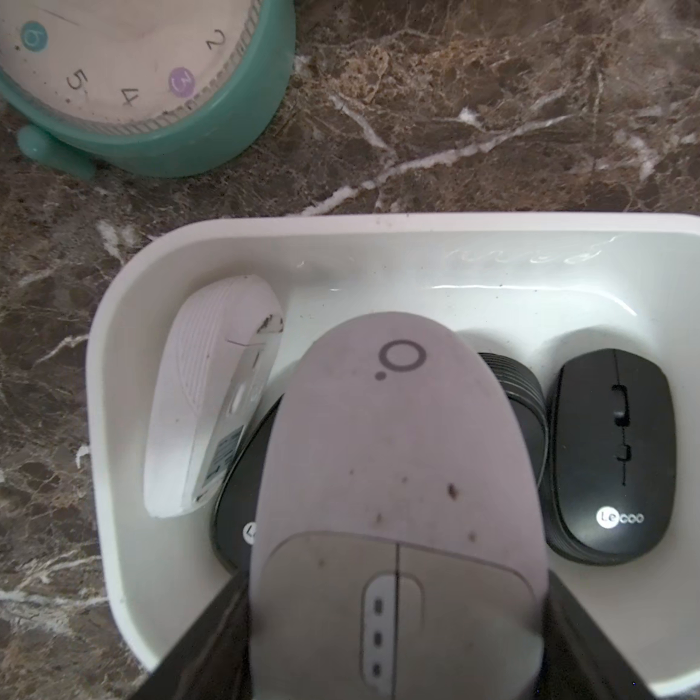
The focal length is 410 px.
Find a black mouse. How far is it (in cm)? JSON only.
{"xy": [609, 496], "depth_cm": 18.0}
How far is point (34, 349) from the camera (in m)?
0.197
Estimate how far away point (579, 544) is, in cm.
18.1
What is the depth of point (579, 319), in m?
0.199
